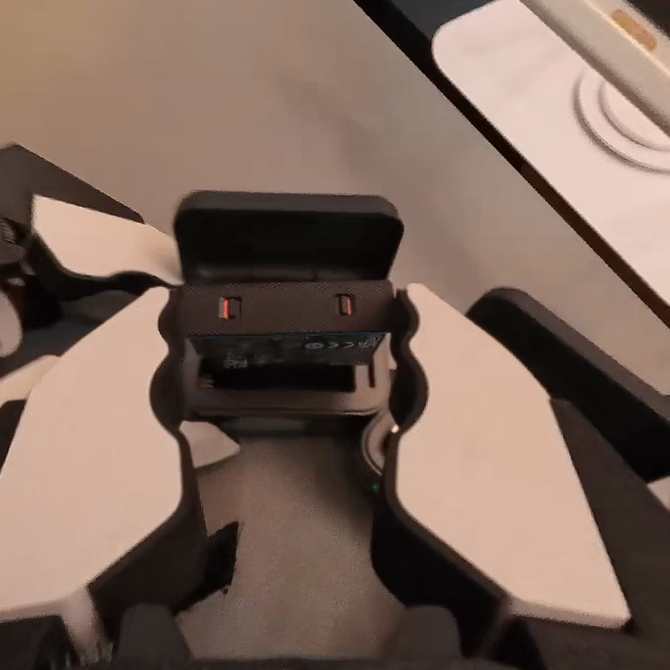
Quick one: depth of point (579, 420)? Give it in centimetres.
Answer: 9.1
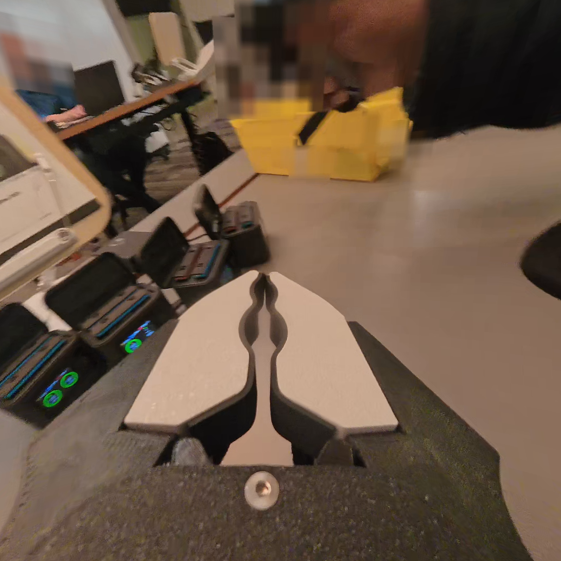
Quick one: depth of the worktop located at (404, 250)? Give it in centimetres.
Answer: 30.1
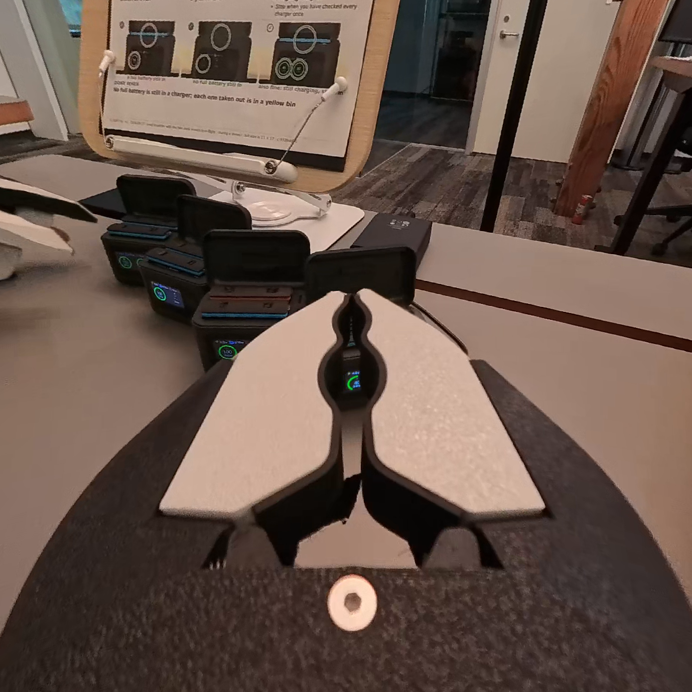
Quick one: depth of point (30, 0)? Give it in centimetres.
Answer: 310.3
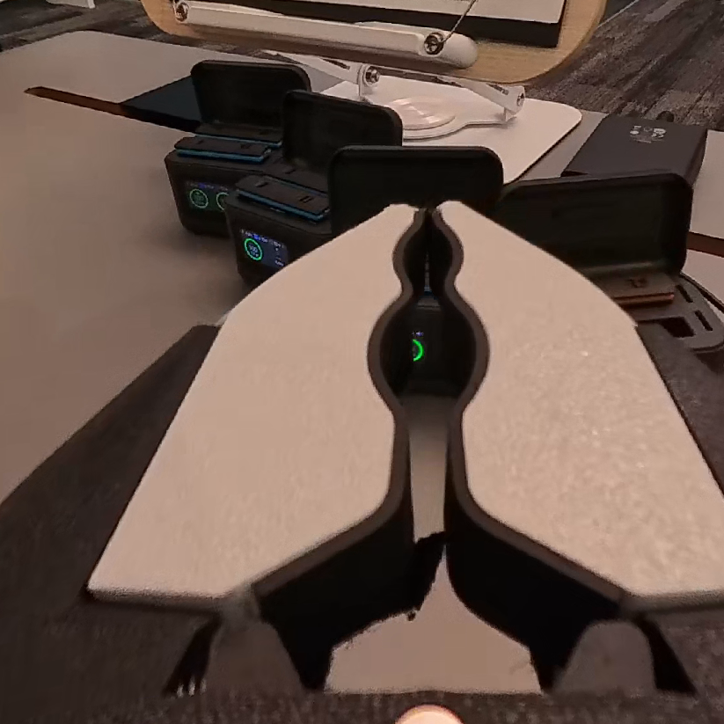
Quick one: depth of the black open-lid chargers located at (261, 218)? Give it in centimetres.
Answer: 34.3
